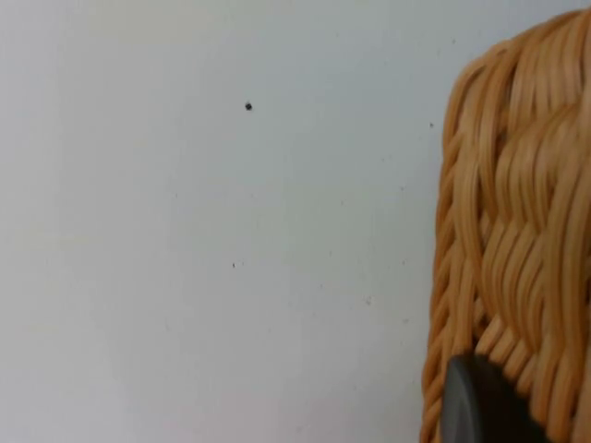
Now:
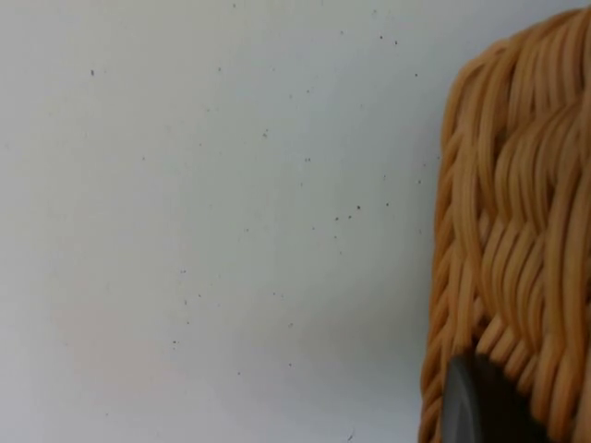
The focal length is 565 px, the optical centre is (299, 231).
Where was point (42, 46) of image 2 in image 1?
[207, 253]
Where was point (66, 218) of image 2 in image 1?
[216, 388]
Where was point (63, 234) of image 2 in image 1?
[212, 403]
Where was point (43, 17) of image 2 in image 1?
[210, 231]
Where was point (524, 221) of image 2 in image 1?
moved
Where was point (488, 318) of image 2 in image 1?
moved
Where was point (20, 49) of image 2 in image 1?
[192, 257]
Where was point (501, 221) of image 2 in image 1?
moved
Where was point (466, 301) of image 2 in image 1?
moved
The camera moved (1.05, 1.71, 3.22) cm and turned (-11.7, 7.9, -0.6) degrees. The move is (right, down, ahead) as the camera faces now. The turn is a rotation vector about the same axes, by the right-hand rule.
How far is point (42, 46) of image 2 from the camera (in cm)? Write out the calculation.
Same point in image 1: (207, 253)
Lens distortion: small
Corrected for the turn = (207, 253) rotated by (11.7, -7.9, 0.6) degrees = (123, 134)
Disparity in y = 134 − 46 = 88 px
Pixels from centre = 134 − 231 = -97 px
Depth = (focal length × move down − pixels from centre × move ahead) / disparity = (565 × 1.71 − (-97) × 3.22) / 88 = (966.15 − (-312.34)) / 88 = 1278.49 / 88 = 14.5 cm
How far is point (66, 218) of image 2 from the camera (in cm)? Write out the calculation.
Same point in image 1: (216, 388)
Lens distortion: small
Corrected for the turn = (216, 388) rotated by (11.7, -7.9, 0.6) degrees = (137, 270)
Disparity in x = 137 − 66 = 71 px
Pixels from centre = 137 − 299 = -162 px
Depth = (focal length × move right − pixels from centre × move ahead) / disparity = (565 × 1.05 − (-162) × 3.22) / 71 = (593.25 − (-521.64)) / 71 = 1114.89 / 71 = 15.7 cm
